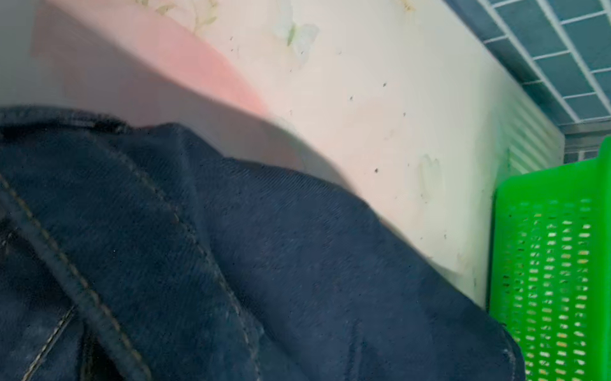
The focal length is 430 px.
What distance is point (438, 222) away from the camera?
432 mm

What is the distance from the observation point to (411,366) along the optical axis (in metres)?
0.316

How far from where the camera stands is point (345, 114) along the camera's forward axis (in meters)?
0.319

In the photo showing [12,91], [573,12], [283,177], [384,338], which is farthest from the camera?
[573,12]

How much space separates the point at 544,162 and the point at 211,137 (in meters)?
0.565

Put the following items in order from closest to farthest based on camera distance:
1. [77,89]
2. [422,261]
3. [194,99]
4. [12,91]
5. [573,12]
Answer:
1. [12,91]
2. [77,89]
3. [194,99]
4. [422,261]
5. [573,12]

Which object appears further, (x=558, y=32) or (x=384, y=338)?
(x=558, y=32)

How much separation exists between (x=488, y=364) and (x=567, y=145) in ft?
1.680

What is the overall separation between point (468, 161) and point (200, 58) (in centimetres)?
34.2

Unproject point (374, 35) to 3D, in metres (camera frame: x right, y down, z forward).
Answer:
(0.047, -0.110, 0.349)

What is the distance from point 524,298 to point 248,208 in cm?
34.7

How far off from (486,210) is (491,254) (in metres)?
0.045

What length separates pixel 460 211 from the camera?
1.536 feet

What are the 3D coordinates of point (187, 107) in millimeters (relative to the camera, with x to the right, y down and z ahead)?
(-62, -39, 211)

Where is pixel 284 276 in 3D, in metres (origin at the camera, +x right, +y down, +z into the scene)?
(-0.014, 0.043, 0.232)

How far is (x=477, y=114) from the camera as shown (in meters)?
0.500

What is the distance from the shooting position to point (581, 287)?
43.2 centimetres

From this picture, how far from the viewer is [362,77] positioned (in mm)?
338

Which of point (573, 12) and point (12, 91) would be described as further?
point (573, 12)

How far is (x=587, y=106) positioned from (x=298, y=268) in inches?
24.25

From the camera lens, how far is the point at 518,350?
0.380m

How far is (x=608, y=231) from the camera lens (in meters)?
0.431

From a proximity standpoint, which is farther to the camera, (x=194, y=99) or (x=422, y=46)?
(x=422, y=46)
